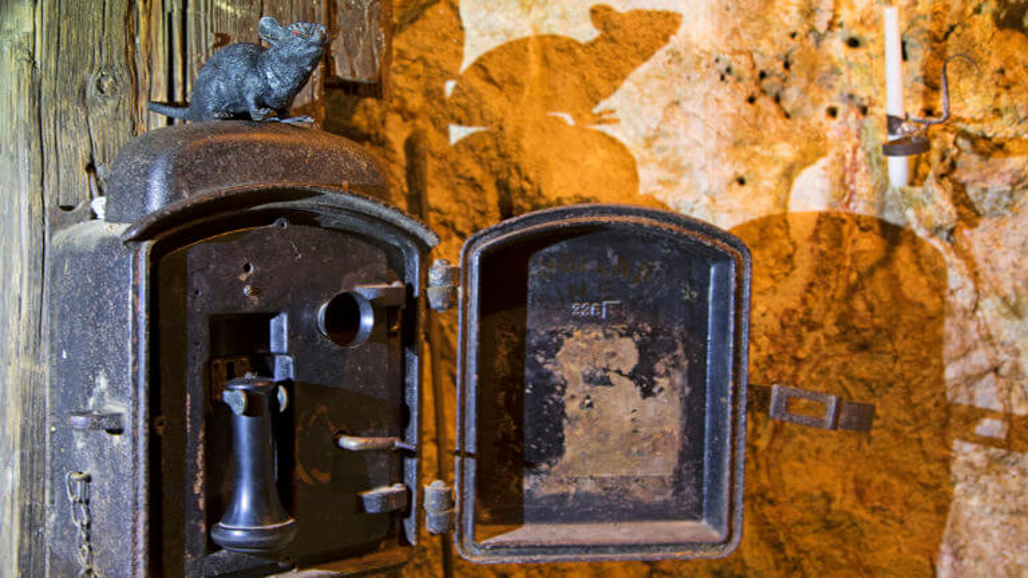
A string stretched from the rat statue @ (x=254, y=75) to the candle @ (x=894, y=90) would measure 0.718 m.
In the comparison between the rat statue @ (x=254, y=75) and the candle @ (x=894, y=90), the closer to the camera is the rat statue.
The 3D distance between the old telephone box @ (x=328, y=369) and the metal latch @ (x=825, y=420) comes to 0.512 m.
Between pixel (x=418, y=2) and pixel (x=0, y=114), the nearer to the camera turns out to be pixel (x=0, y=114).
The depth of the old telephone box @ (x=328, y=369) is 0.901 m.
